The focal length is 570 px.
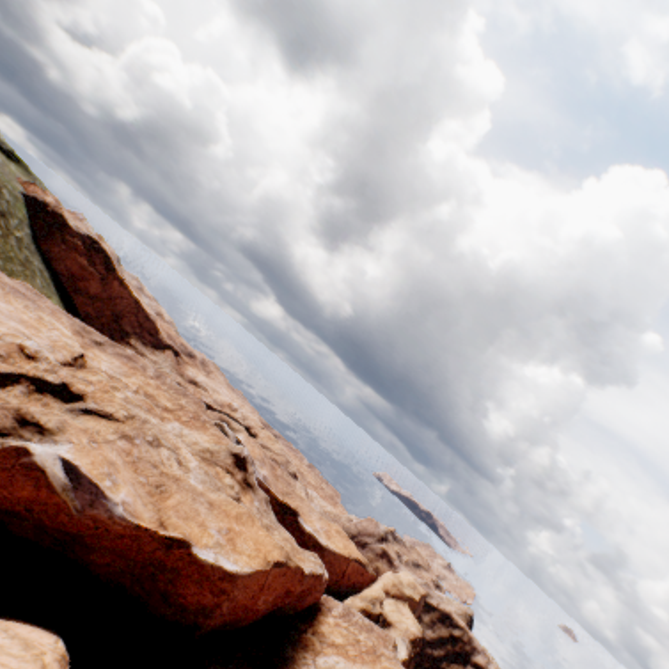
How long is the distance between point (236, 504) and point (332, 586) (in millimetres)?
30738

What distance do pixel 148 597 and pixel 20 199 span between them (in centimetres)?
5071

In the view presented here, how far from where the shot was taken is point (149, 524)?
114ft

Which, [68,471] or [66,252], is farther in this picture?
[66,252]

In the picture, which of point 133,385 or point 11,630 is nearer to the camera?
point 11,630

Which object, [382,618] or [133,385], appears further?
[382,618]

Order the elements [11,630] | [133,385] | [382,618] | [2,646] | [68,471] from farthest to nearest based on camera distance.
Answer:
[382,618], [133,385], [68,471], [11,630], [2,646]

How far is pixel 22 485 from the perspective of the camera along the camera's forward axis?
95.7 ft

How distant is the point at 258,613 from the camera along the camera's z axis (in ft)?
142

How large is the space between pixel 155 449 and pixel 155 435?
1.52 meters

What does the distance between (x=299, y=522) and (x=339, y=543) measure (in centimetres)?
818

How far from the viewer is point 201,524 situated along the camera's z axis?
3984 centimetres

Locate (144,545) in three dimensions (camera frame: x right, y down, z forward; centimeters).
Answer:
(-1185, 1332, 3413)

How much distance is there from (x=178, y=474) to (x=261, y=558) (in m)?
9.59

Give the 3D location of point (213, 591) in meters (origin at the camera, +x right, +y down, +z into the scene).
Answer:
(-8.25, 17.69, 36.82)

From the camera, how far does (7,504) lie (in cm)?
2992

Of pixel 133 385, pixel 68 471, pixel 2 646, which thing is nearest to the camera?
pixel 2 646

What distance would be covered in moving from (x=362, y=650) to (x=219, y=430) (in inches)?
1129

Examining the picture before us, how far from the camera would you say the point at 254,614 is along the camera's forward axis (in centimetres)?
4339

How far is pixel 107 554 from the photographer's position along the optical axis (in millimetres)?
34254

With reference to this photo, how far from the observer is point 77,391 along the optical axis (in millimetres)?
42083

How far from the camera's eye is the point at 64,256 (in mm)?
71208

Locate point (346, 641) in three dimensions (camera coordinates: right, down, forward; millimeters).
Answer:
(1181, 30276, 52068)
